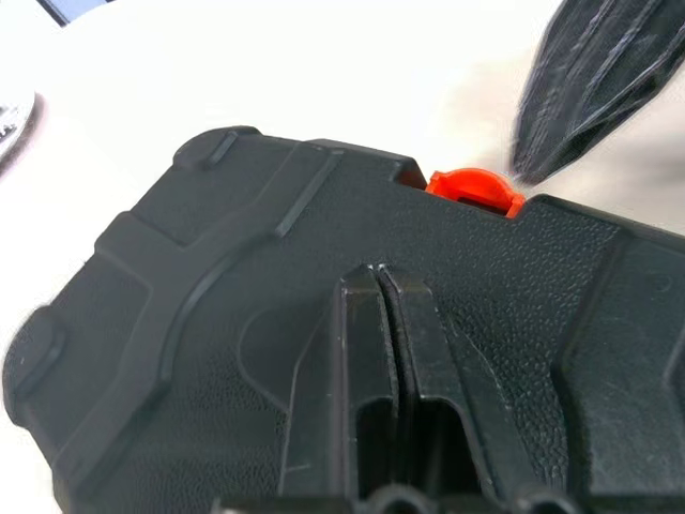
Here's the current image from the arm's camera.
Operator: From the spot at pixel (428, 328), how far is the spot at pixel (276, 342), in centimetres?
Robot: 5.3 centimetres
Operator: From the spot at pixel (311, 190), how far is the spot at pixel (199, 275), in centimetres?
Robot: 4.5 centimetres
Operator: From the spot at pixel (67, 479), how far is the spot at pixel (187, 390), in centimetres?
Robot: 4.4 centimetres
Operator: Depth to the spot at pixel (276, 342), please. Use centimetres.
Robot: 11.3 centimetres
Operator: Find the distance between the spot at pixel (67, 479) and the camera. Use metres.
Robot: 0.118 metres
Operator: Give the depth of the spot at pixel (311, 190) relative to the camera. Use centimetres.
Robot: 13.6 centimetres
